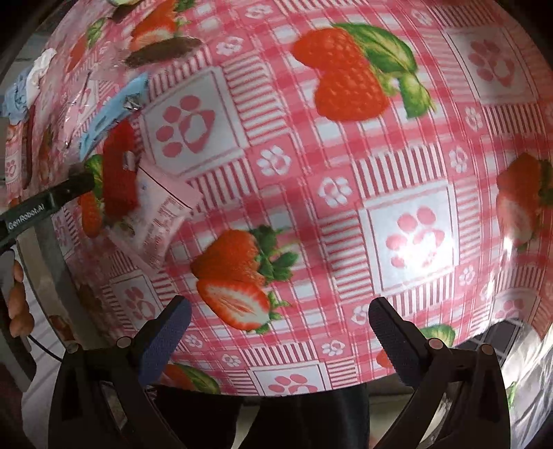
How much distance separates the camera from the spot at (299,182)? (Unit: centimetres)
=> Looks like 12.7 centimetres.
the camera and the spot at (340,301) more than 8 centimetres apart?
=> Yes.
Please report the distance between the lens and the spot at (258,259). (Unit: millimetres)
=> The camera is 146 millimetres from the spot at (258,259).
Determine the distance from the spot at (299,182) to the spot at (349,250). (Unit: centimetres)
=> It's about 5.4 centimetres.
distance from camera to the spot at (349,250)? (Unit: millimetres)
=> Roughly 135 millimetres from the viewpoint.
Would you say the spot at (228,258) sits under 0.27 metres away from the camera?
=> Yes.
